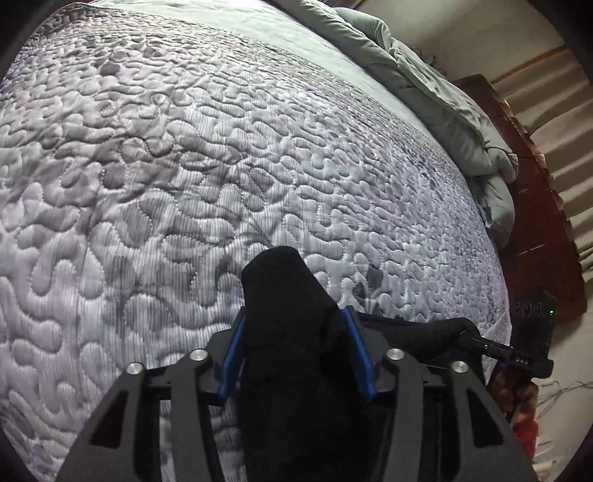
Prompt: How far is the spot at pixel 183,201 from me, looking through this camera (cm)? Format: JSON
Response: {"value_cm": 12.8}

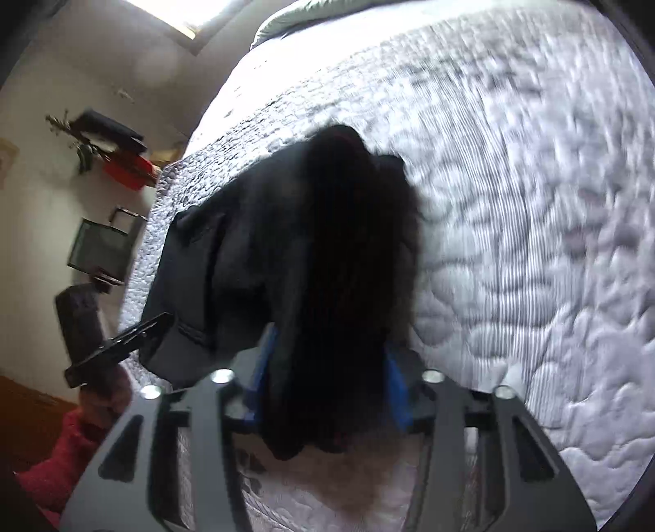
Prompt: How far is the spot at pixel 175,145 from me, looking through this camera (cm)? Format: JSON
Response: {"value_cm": 207.6}

